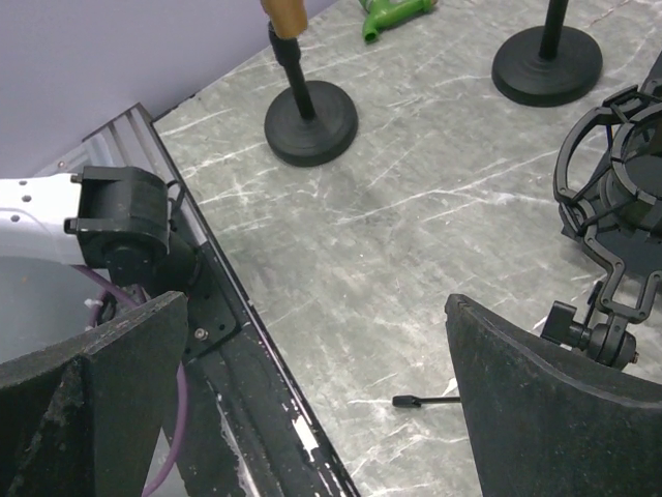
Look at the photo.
[request] How far is the point at (x=654, y=337) from the point at (x=40, y=467) in centimeters? Reply in plain English.
[reply] The estimated distance from the point at (x=40, y=467) to the point at (x=654, y=337) is 41 centimeters.
[request] Find the distance between the point at (x=463, y=201) and the camera. In centimeters, please. Reply in plain English.
[reply] The distance between the lens and the point at (x=463, y=201) is 44 centimeters.
[request] How much extra depth does the point at (x=654, y=337) have over the point at (x=40, y=467) in centimeters? Reply in plain English.
[reply] Depth-wise, the point at (x=654, y=337) exceeds the point at (x=40, y=467) by 27 centimeters.
[request] Which lies at the greater depth: the point at (x=548, y=354) or the point at (x=126, y=134)? Reply in plain English.
[reply] Between the point at (x=548, y=354) and the point at (x=126, y=134), the object deeper in the scene is the point at (x=126, y=134).
[request] Determine whether the point at (x=90, y=338) or the point at (x=574, y=250) is closer to the camera. Reply in plain English.
[reply] Comparing the point at (x=90, y=338) with the point at (x=574, y=250), the nearer to the camera is the point at (x=90, y=338).
